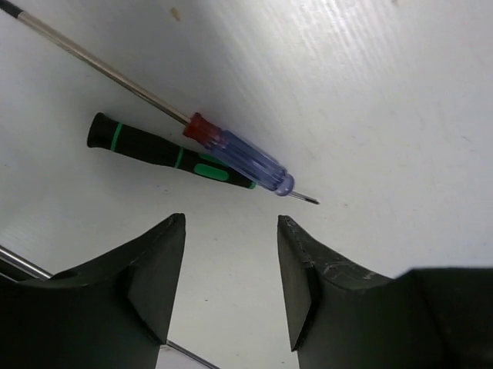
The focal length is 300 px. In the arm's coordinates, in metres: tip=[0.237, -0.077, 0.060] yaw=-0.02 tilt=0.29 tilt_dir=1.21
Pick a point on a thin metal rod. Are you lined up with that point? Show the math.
Thin metal rod: pixel (22, 262)
Spot straight below the gripper: (225, 176)
Gap right in the picture ≈ -0.163 m
Gap up in the picture ≈ -0.085 m
Picture right, in the arm's axes = (cos(yaw), sin(yaw)) = (cos(-0.02), sin(-0.02)) = (1.000, -0.020)
Picture up, in the arm's axes = (-sin(yaw), cos(yaw)) = (0.020, 1.000)
Move = gap right × picture right + gap up × picture up = -0.163 × (1.000, -0.020) + (-0.085) × (0.020, 1.000) = (-0.165, -0.082) m
Target = tip + move = (0.237, -0.077) + (-0.165, -0.082) = (0.072, -0.159) m
Distance to move = √((-0.165)² + (-0.082)²) = 0.184 m
Lined up (within 0.02 m)? 0.184 ≥ 0.02, so no
